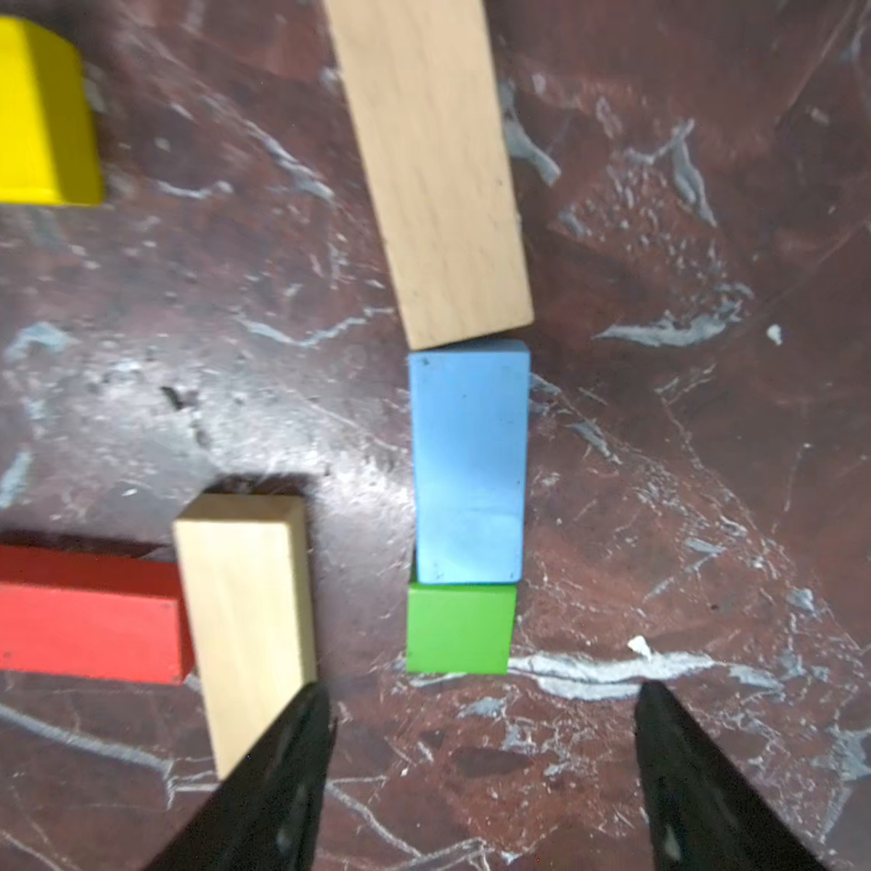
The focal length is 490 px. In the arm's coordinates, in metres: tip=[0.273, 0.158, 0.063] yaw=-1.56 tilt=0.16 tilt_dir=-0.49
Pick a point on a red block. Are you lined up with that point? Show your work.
Red block: at (48, 612)
Going straight down, the gripper lands at: (471, 575)
Error right in the image ≈ -0.116 m
Error up in the image ≈ -0.009 m
Image right, in the arm's axes = (cos(yaw), sin(yaw)) = (cos(-1.56), sin(-1.56)) = (0.011, -1.000)
Image up, in the arm's axes = (-sin(yaw), cos(yaw)) = (1.000, 0.011)
Move = error right × image right + error up × image up = -0.116 × (0.011, -1.000) + (-0.009) × (1.000, 0.011) = (-0.010, 0.116) m
New position = tip + move = (0.273, 0.158) + (-0.010, 0.116) = (0.263, 0.274) m
Distance to move = √((-0.010)² + 0.116²) = 0.116 m
Lined up (within 0.02 m)? 0.116 ≥ 0.02, so no
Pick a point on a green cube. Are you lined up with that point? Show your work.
Green cube: at (459, 618)
Going straight down, the gripper lands at: (471, 575)
Error right in the image ≈ -0.003 m
Error up in the image ≈ -0.013 m
Image right, in the arm's axes = (cos(yaw), sin(yaw)) = (cos(-1.56), sin(-1.56)) = (0.011, -1.000)
Image up, in the arm's axes = (-sin(yaw), cos(yaw)) = (1.000, 0.011)
Move = error right × image right + error up × image up = -0.003 × (0.011, -1.000) + (-0.013) × (1.000, 0.011) = (-0.013, 0.003) m
New position = tip + move = (0.273, 0.158) + (-0.013, 0.003) = (0.260, 0.161) m
Distance to move = √((-0.013)² + 0.003²) = 0.013 m
Lined up (within 0.02 m)? 0.013 < 0.02, so yes
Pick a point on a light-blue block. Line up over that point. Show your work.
Light-blue block: at (469, 382)
Going straight down, the gripper lands at: (471, 575)
Error right in the image ≈ 0.000 m
Error up in the image ≈ 0.051 m
Image right, in the arm's axes = (cos(yaw), sin(yaw)) = (cos(-1.56), sin(-1.56)) = (0.011, -1.000)
Image up, in the arm's axes = (-sin(yaw), cos(yaw)) = (1.000, 0.011)
Move = error right × image right + error up × image up = 0.000 × (0.011, -1.000) + 0.051 × (1.000, 0.011) = (0.051, 0.001) m
New position = tip + move = (0.273, 0.158) + (0.051, 0.001) = (0.324, 0.159) m
Distance to move = √(0.051² + 0.001²) = 0.051 m
Lined up before the move (within 0.02 m)? 0.051 ≥ 0.02, so no
